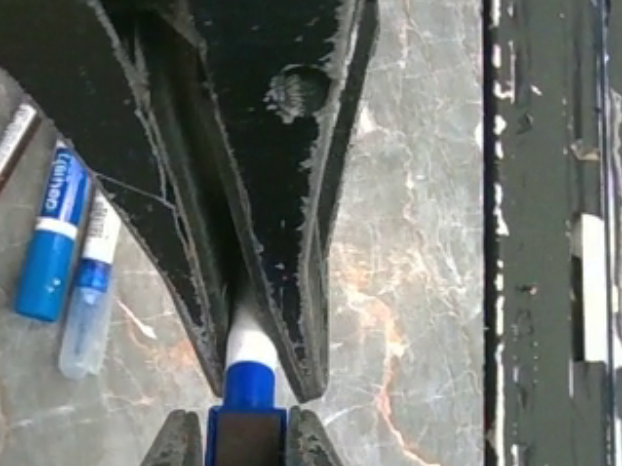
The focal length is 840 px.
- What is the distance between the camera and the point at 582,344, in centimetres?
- 39.4 cm
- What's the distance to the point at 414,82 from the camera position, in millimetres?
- 389 mm
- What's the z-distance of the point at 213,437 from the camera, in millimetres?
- 132 mm
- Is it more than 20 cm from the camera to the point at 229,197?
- no
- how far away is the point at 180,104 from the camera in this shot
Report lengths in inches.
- 4.7 in
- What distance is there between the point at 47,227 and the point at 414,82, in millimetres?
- 179 mm
